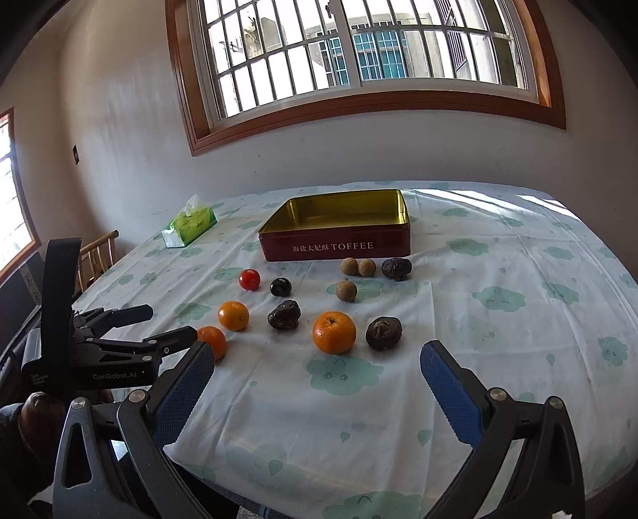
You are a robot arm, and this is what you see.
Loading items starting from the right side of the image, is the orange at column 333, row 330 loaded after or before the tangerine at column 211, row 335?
Before

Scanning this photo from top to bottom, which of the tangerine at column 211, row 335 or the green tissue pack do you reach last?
The tangerine

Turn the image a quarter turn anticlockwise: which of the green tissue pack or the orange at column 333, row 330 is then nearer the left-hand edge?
The green tissue pack

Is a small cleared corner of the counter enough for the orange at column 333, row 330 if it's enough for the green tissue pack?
Yes

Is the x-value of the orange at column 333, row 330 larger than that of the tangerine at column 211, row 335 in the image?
Yes

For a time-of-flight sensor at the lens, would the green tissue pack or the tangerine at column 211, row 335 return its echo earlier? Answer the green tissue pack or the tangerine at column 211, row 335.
The tangerine

